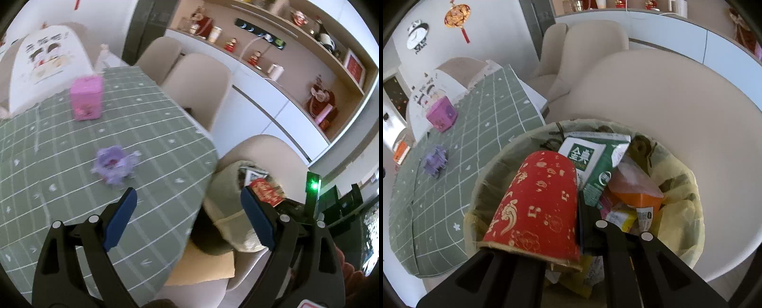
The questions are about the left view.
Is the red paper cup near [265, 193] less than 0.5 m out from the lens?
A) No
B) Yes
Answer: B)
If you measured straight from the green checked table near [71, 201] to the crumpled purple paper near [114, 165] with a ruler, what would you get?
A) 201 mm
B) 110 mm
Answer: B)
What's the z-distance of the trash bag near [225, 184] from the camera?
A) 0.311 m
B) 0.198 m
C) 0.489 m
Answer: A)
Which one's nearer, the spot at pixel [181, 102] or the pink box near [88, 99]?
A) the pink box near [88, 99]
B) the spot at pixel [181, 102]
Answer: A)
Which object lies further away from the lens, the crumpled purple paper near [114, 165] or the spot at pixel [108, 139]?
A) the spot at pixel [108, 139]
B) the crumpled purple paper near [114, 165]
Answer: A)
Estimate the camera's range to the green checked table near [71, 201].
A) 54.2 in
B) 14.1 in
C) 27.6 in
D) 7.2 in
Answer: D)
